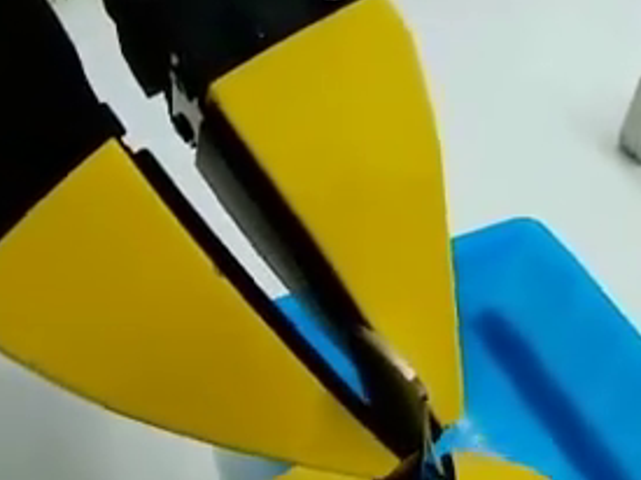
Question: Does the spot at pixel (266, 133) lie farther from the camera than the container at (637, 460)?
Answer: No.

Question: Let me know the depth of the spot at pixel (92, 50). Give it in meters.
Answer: ~0.412 m.

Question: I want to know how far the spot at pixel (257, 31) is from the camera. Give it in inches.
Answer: ~1.7 in.

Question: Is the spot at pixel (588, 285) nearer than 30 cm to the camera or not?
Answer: Yes.

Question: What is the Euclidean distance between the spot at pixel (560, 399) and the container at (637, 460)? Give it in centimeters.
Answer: ~4.3 cm.

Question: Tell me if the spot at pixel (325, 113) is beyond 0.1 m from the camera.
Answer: No.

